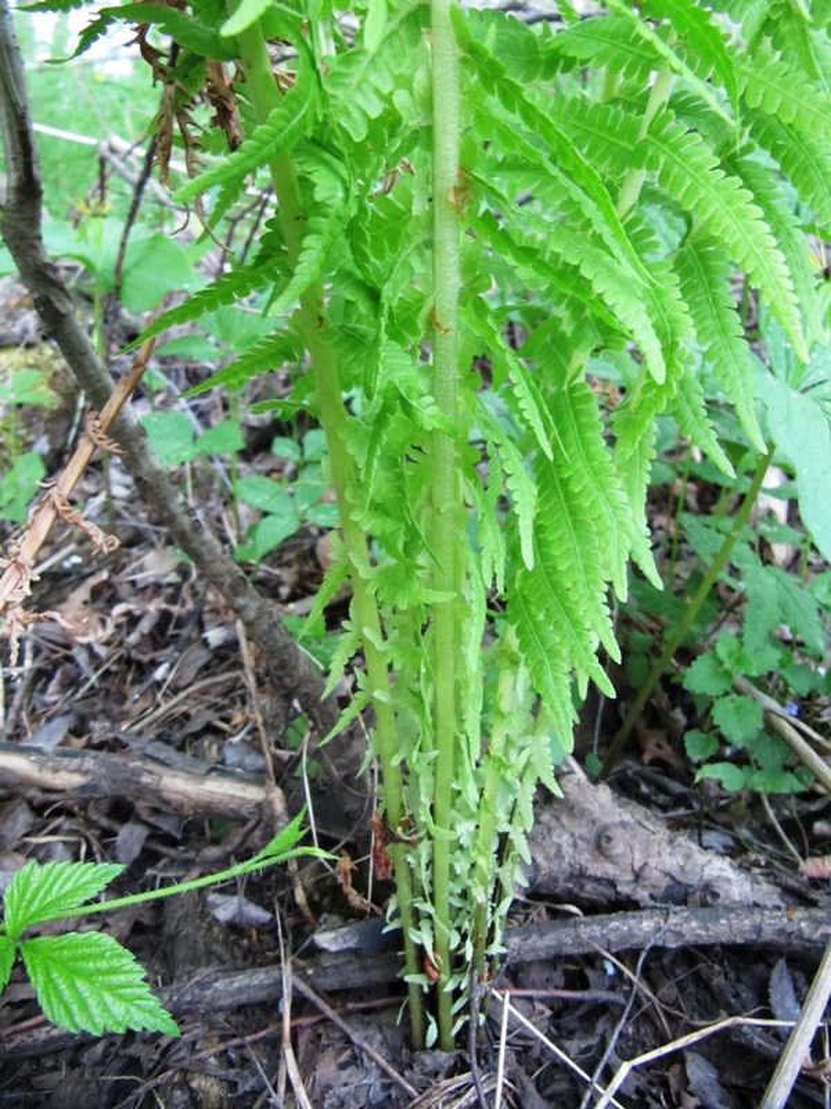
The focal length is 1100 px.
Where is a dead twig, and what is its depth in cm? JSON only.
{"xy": [352, 1036], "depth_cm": 38.2}
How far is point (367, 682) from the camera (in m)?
0.33
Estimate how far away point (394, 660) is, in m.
0.32
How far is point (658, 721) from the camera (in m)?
0.51
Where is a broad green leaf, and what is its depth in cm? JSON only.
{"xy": [93, 984], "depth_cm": 31.7}
